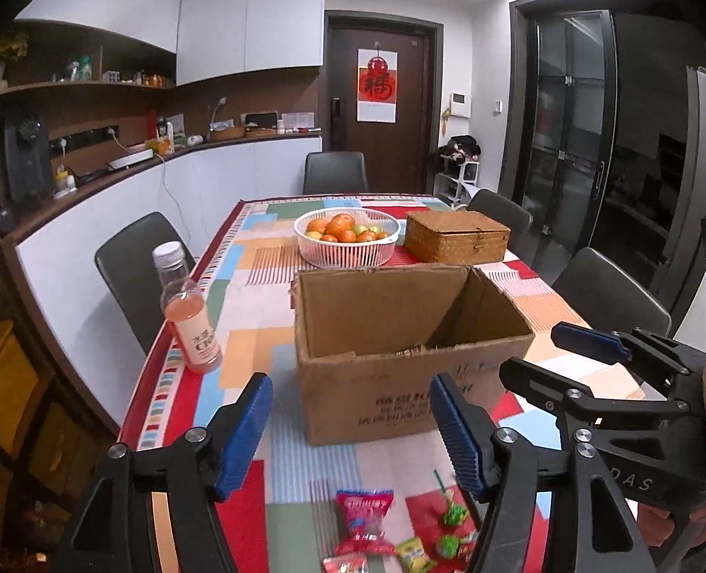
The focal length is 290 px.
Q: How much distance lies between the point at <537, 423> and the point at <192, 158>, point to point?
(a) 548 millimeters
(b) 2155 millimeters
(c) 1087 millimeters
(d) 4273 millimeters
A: b
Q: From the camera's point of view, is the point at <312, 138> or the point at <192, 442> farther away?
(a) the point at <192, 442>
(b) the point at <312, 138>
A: b
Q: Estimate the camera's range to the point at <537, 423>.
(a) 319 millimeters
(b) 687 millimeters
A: a
